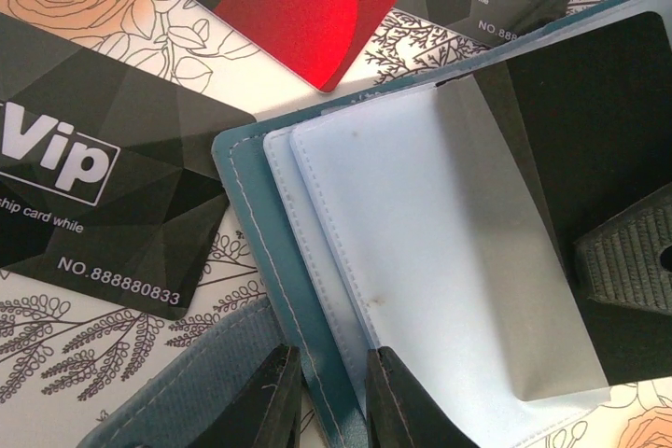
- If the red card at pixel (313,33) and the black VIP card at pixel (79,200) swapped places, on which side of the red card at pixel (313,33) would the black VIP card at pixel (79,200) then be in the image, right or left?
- right
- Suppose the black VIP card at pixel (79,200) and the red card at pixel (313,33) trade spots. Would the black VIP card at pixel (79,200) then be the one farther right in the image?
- yes
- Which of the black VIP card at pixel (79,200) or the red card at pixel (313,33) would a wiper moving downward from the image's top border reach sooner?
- the red card
